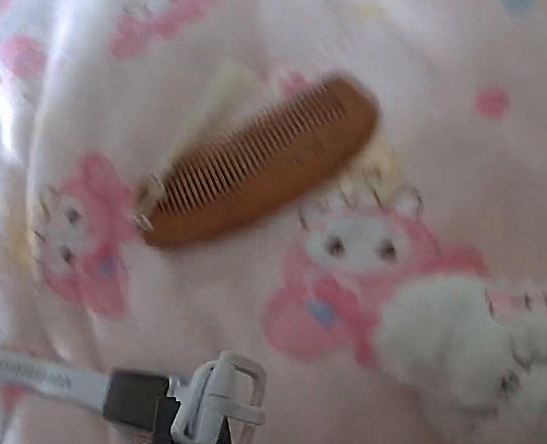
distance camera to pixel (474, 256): 0.16 m.
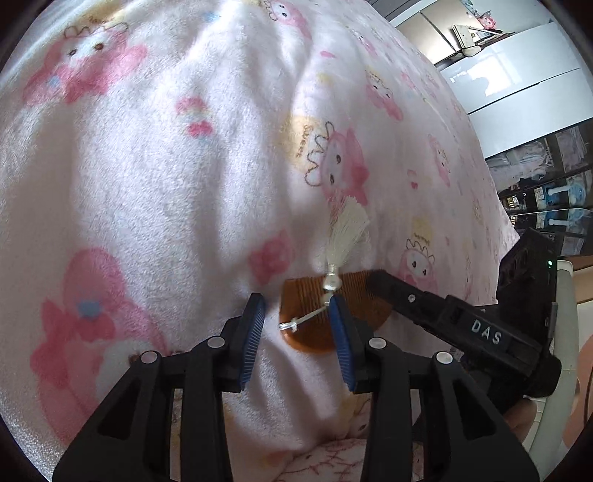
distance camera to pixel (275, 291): 0.11 m.
